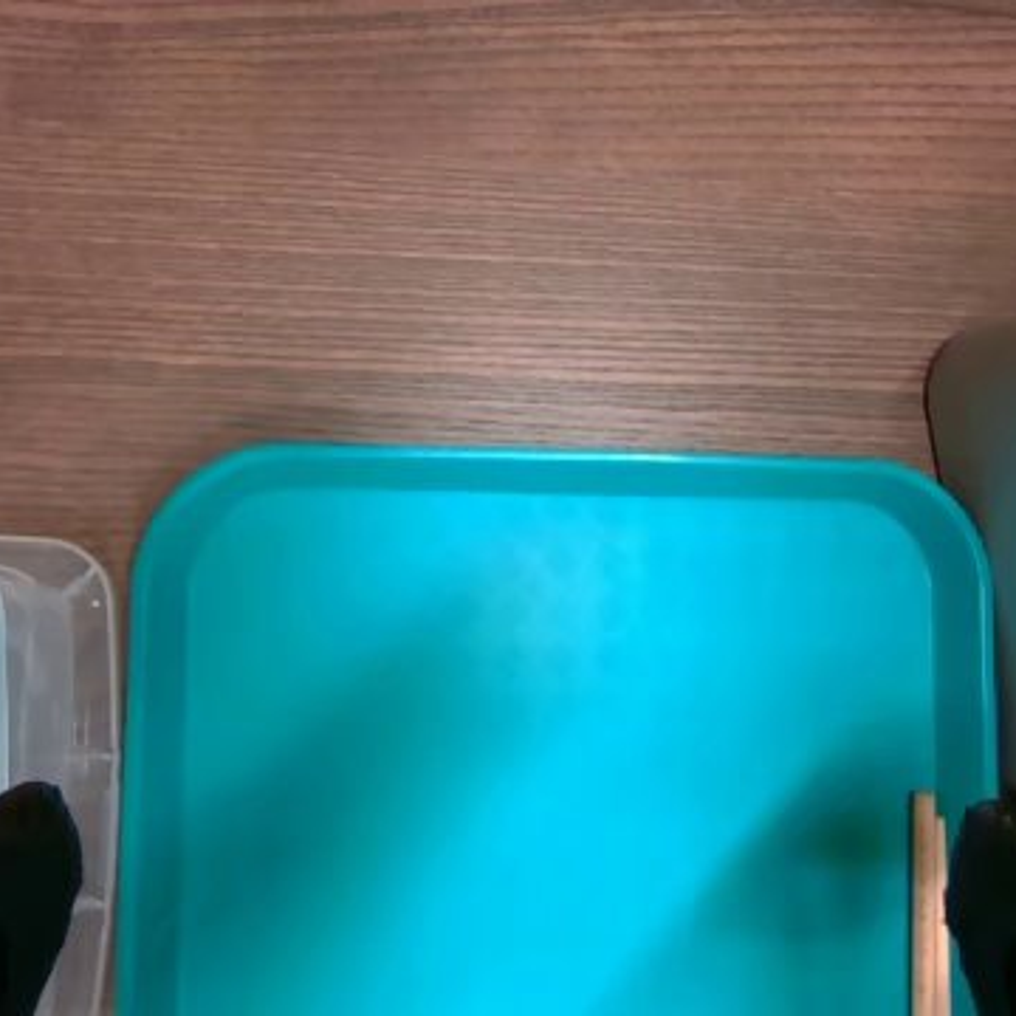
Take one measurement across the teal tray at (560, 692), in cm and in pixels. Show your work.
True size ≈ 29.9 cm
Edge pixels: (128, 730), (992, 730)
Size in pixels = 992 - 128 = 864 px
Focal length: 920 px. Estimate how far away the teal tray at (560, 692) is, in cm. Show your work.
Depth = focal length × true size / size in pixels = 920 × 29.9 / 864 = 31.8 cm
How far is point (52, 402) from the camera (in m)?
0.305
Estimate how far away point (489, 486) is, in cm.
32.3
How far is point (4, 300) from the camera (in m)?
0.305
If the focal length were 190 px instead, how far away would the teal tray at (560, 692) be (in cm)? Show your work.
Depth = focal length × true size / size in pixels = 190 × 29.9 / 864 = 6.6 cm
